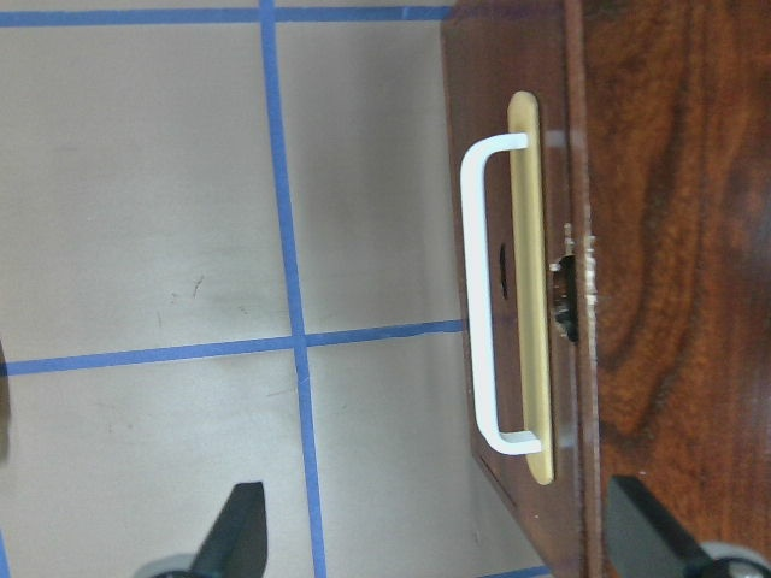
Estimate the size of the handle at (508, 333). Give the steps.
Actual span ≈ 16.3 cm
Edges: (498, 135), (514, 453)
Span in the image = √((514 − 498)² + (453 − 135)²) = 318 px
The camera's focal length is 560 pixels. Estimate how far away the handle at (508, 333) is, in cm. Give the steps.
Distance from the camera = focal length × actual span / span in the image = 560 × 16.3 / 318 = 28.7 cm
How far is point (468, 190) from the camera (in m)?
0.27
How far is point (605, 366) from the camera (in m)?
0.25
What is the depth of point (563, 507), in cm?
28.8
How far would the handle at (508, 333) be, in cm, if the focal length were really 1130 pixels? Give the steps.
Distance from the camera = focal length × actual span / span in the image = 1130 × 16.3 / 318 = 57.9 cm
